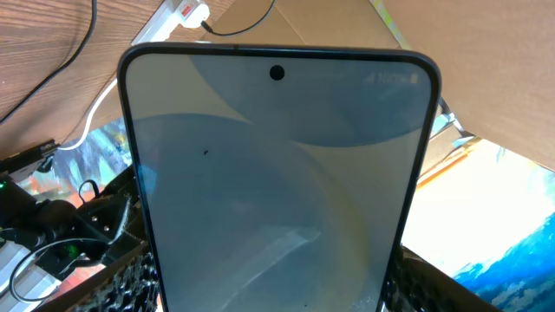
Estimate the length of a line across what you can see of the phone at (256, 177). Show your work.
Actual span ≈ 7.5 cm
Edge pixels: (135, 177), (418, 177)
Span in the image = 418 - 135 = 283 px
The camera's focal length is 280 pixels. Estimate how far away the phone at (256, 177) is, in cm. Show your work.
Distance = focal length · actual span / span in the image = 280 · 7.5 / 283 = 7.4 cm
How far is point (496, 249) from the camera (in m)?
1.137
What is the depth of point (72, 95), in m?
0.498
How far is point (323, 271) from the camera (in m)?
0.086
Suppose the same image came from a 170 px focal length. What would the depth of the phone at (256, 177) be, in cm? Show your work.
Distance = focal length · actual span / span in the image = 170 · 7.5 / 283 = 4.5 cm
